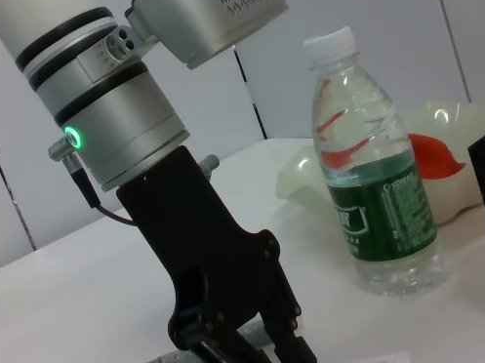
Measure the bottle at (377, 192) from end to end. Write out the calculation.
Physical span ≈ 17.7 cm
Edges: (327, 34), (410, 293)
Apparent span = √((410 - 327)² + (293 - 34)²) = 272 px
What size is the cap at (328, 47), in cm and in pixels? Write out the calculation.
Physical span ≈ 2.7 cm
Edges: (311, 53), (353, 39)
Apparent span = √((353 - 311)² + (53 - 39)²) = 44 px
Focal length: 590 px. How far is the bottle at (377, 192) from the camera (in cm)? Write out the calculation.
Distance from the camera = focal length · physical span / apparent span = 590 · 17.7 / 272 = 38.4 cm
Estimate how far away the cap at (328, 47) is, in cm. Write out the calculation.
Distance from the camera = focal length · physical span / apparent span = 590 · 2.7 / 44 = 36.2 cm
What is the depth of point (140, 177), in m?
0.30
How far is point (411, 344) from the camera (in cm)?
33.9
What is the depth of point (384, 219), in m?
0.38
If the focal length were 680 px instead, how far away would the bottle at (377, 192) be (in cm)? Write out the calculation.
Distance from the camera = focal length · physical span / apparent span = 680 · 17.7 / 272 = 44.2 cm
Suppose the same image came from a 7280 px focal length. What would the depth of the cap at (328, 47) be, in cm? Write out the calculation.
Distance from the camera = focal length · physical span / apparent span = 7280 · 2.7 / 44 = 446.7 cm
